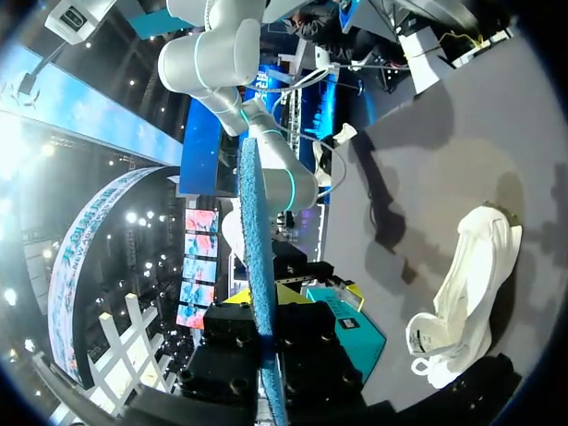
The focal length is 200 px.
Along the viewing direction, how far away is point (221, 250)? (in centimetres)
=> 638 centimetres
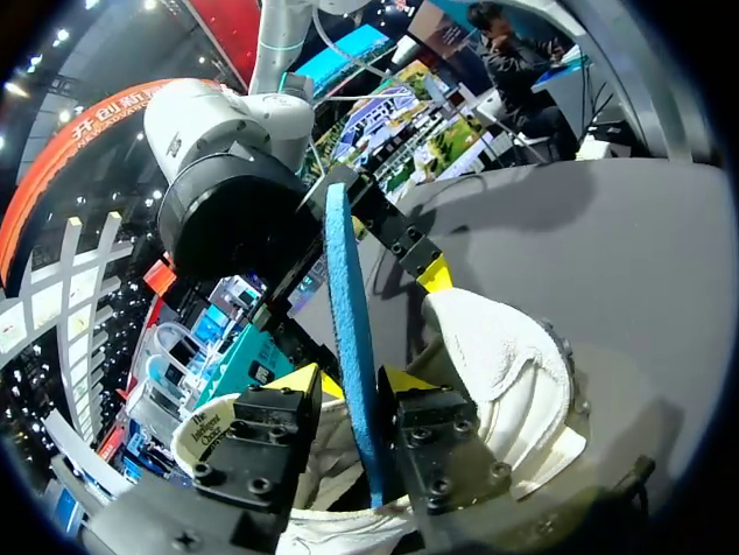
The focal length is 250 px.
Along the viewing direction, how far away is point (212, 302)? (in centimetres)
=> 558 centimetres
